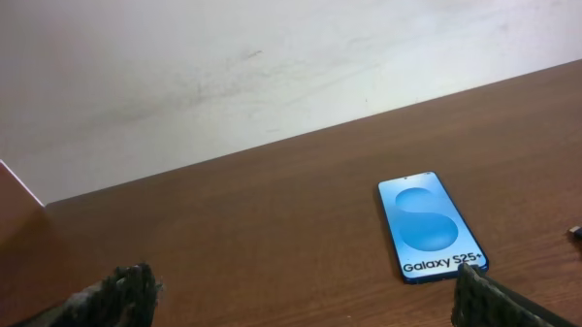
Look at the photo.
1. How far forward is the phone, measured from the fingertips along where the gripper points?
Close to 17.0 cm.
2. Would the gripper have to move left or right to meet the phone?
Right, I think.
